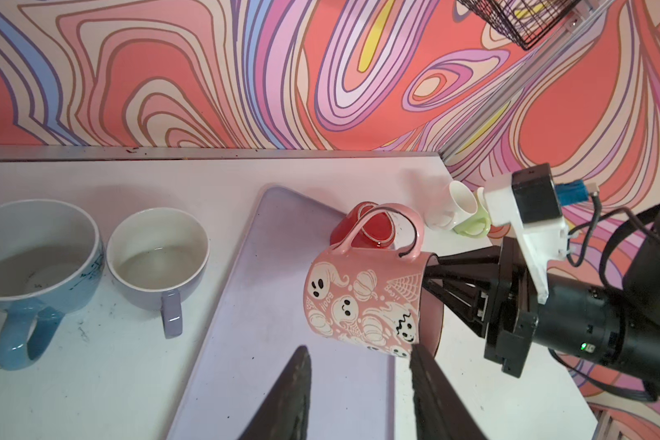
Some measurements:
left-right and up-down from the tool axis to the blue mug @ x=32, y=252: left 0.313 metres; down 0.069 metres
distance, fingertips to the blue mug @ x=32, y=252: 0.359 metres
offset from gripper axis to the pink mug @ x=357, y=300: left 0.001 metres; down 0.084 metres
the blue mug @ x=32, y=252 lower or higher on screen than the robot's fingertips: higher
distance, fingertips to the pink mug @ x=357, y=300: 0.142 metres
